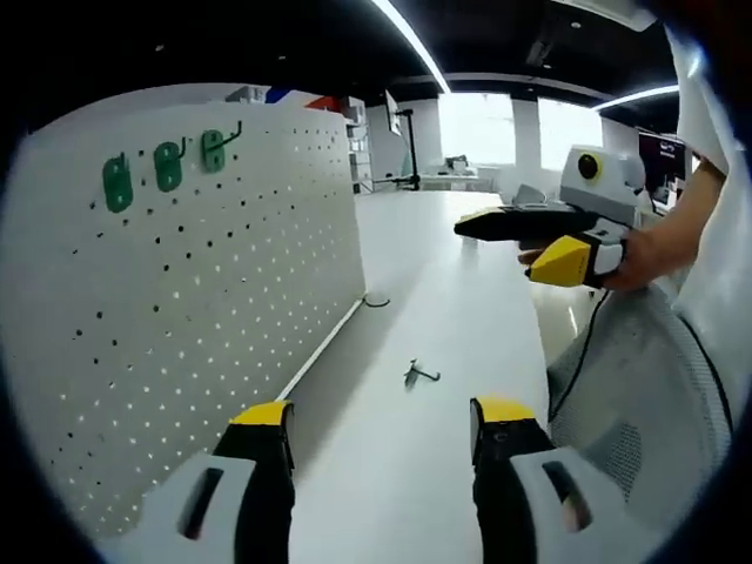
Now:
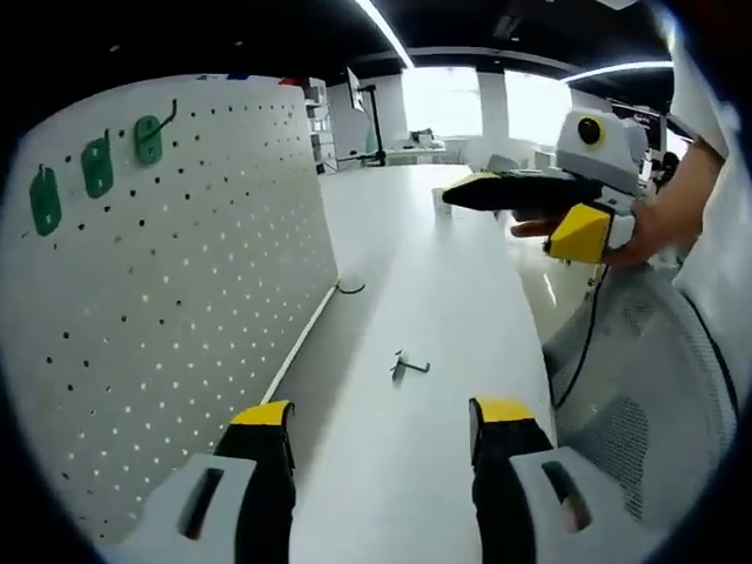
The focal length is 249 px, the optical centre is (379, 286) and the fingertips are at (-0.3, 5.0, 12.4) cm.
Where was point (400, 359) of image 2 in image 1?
[414, 366]
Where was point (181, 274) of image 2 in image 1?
[231, 269]
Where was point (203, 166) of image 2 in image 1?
[258, 178]
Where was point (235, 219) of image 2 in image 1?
[281, 227]
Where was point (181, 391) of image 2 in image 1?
[198, 382]
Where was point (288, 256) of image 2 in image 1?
[322, 266]
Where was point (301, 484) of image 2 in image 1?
[305, 483]
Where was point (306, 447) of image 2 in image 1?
[312, 447]
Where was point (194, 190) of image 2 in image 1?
[249, 198]
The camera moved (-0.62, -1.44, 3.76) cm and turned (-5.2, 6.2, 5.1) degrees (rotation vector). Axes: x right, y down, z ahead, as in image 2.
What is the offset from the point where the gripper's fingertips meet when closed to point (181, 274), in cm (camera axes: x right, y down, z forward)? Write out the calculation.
Match in image 1: (231, 269)
Lens distortion: too large to triangulate
Estimated depth: about 16.3 cm
Right of the camera: about -17.0 cm
Down from the camera: about -1.1 cm
Offset = (right, down, depth) - fingertips = (-17.0, -1.1, 16.3) - (-0.3, 5.0, 12.4) = (-16.7, -6.1, 3.9) cm
Between the fingers? no
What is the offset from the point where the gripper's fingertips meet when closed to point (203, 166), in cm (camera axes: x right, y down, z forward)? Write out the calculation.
Match in image 1: (258, 178)
Lens distortion: too large to triangulate
Estimated depth: about 16.8 cm
Right of the camera: about -16.3 cm
Down from the camera: about -11.2 cm
Offset = (right, down, depth) - fingertips = (-16.3, -11.2, 16.8) - (-0.3, 5.0, 12.4) = (-16.0, -16.2, 4.4) cm
Between the fingers? no
